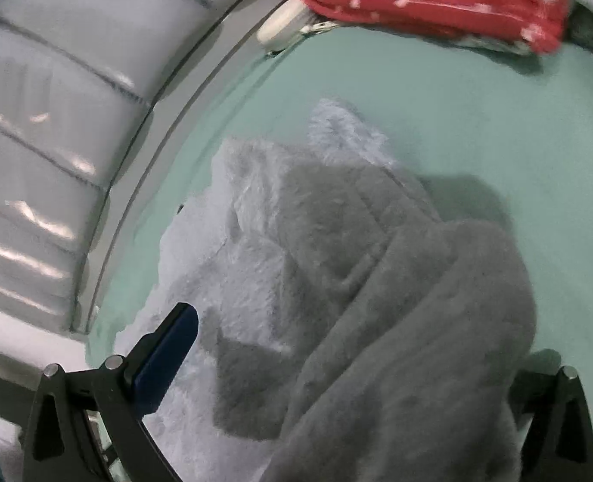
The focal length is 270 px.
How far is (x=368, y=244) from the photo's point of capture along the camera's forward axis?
110mm

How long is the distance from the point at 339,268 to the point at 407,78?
0.138m

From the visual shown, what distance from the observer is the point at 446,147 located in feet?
0.378

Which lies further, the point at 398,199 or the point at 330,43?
the point at 330,43

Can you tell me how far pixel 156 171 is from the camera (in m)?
0.397

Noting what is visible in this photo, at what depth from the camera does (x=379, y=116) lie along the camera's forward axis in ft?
0.499

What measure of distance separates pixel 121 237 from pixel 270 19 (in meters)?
0.461

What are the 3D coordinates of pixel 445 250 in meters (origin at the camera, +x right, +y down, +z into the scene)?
(0.055, 0.004, 0.088)

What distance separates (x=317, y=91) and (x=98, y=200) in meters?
0.406

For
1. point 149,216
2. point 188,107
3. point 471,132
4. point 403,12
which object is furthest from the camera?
point 149,216

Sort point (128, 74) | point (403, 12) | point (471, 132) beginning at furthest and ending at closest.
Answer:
point (128, 74) > point (403, 12) > point (471, 132)

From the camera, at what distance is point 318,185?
0.425ft

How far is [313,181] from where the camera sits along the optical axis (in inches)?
5.18

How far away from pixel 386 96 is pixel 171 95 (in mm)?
321

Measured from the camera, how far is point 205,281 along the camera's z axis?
0.167 metres

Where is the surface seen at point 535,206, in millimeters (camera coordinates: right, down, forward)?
(100, -13, 78)

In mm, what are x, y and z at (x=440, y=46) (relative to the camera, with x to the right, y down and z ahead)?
(102, -138, 132)

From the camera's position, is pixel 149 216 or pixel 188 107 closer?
pixel 188 107

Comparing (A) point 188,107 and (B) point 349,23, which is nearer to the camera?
(B) point 349,23

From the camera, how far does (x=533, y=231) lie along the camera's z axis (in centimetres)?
7.6

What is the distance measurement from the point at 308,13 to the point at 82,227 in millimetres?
506

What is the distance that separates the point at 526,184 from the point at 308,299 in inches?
4.50

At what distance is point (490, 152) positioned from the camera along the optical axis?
0.322 ft
